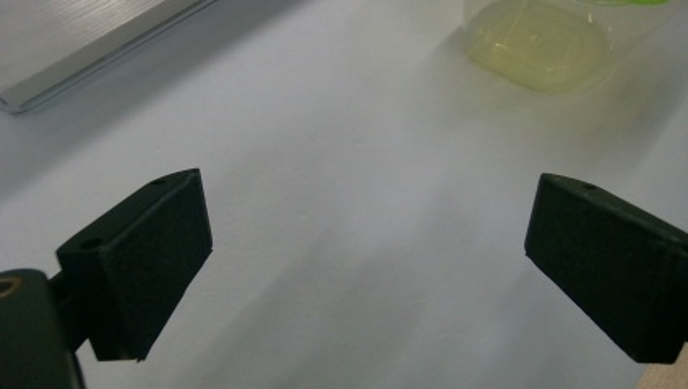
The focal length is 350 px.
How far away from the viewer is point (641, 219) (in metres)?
0.068

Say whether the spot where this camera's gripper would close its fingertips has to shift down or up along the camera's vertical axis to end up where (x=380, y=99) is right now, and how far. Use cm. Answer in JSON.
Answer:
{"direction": "up", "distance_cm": 4.9}

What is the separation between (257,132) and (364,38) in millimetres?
82

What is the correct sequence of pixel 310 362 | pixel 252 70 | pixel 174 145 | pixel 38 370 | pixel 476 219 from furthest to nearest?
pixel 252 70 > pixel 174 145 > pixel 476 219 > pixel 310 362 > pixel 38 370

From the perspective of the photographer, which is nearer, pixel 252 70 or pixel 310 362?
pixel 310 362

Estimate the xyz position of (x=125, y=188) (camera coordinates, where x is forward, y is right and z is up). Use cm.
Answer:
(15.5, -9.7, 0.3)

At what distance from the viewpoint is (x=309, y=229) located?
0.468 ft

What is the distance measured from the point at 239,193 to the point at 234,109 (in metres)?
0.048

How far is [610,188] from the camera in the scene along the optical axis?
0.145 m

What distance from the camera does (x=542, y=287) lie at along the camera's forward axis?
0.421 ft

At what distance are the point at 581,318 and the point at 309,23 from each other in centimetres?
19.2

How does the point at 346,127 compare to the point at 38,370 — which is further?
the point at 346,127

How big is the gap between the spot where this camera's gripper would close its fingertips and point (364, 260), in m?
0.034

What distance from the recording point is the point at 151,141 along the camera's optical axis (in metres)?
0.167

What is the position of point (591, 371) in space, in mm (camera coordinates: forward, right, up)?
(115, 82, -59)

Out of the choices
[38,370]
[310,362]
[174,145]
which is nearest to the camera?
[38,370]

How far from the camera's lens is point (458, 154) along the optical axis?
156mm

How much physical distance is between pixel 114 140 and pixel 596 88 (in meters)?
0.235

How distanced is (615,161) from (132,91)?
0.234m

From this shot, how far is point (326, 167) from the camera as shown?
15.6 cm

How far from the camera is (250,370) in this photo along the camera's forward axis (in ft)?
0.392

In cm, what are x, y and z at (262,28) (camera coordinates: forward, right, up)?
(20.1, -4.7, 9.5)

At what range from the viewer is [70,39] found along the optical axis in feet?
0.595

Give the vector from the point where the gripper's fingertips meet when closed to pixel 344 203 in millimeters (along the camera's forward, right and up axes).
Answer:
(36, -10, -2)

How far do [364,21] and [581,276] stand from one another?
0.172 metres

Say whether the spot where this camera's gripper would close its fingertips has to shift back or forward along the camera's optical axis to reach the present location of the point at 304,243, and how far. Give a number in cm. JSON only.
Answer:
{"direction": "forward", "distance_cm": 2.8}

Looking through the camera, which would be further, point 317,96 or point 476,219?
point 317,96
